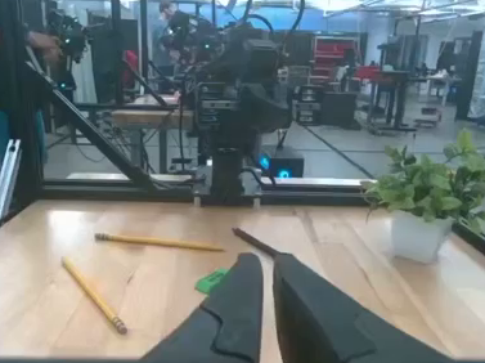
Let me know the depth of the pencil seen at 80,279. Give it in m. 0.482 metres.
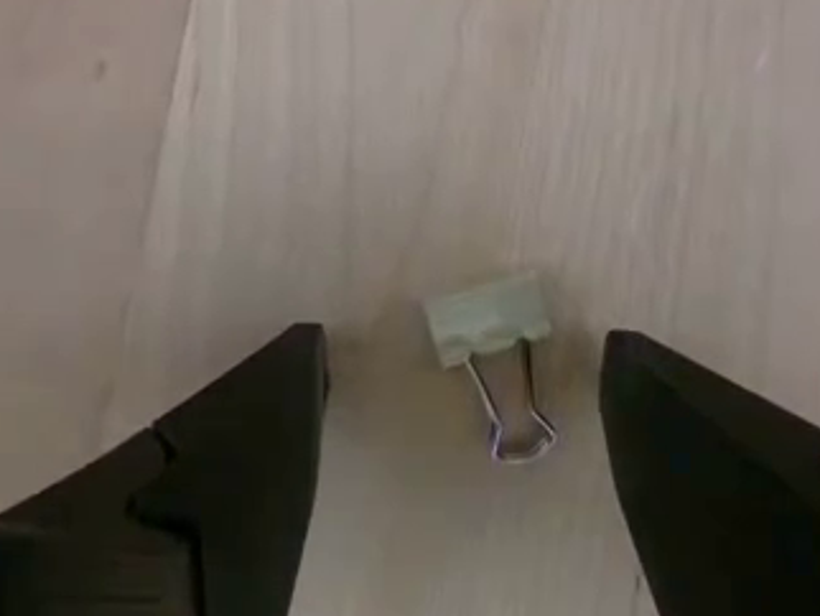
Let me know the depth of the small binder clip. Give it in m. 0.103 metres.
